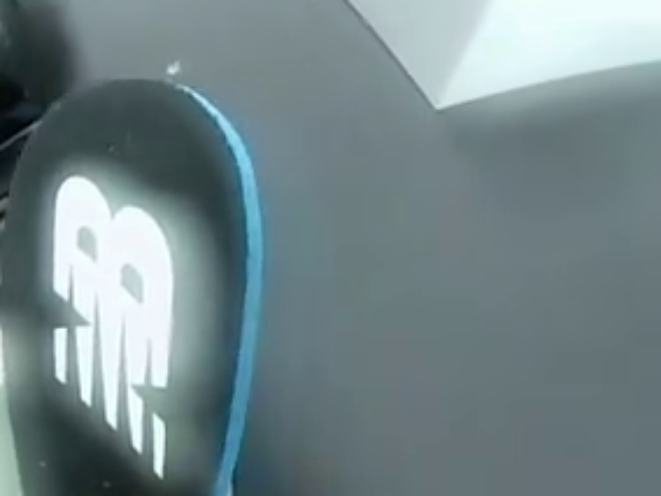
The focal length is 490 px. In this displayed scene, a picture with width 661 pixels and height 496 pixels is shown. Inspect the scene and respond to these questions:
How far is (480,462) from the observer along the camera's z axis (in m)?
0.210

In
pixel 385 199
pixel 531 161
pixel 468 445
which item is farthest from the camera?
pixel 531 161

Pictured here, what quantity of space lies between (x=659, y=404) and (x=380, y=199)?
20.1 centimetres

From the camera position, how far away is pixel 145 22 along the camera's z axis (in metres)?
0.276

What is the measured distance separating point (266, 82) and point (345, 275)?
119 mm

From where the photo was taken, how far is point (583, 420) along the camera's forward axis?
22.3 centimetres

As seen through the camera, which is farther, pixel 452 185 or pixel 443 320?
pixel 452 185

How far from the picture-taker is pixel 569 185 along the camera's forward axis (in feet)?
0.877

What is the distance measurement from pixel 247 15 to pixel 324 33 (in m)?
0.049

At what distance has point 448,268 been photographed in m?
0.239

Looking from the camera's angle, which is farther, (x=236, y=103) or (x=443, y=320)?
(x=236, y=103)

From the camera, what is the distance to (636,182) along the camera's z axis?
27.8 cm

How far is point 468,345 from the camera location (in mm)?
228

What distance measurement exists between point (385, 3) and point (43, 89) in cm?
20.7

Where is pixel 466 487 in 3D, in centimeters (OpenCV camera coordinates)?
(6.8, 10.8, 20.5)

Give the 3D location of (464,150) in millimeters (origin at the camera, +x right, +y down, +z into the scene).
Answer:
(75, -56, 264)

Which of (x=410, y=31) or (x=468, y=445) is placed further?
(x=410, y=31)

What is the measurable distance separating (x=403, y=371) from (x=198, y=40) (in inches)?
8.62

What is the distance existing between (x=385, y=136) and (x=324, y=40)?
2.93 inches

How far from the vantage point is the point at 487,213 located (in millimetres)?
253

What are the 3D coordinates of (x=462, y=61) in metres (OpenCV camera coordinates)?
(0.068, -0.096, 0.232)

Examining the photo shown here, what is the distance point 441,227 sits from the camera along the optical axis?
246 mm

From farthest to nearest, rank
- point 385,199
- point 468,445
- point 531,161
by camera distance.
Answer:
1. point 531,161
2. point 385,199
3. point 468,445
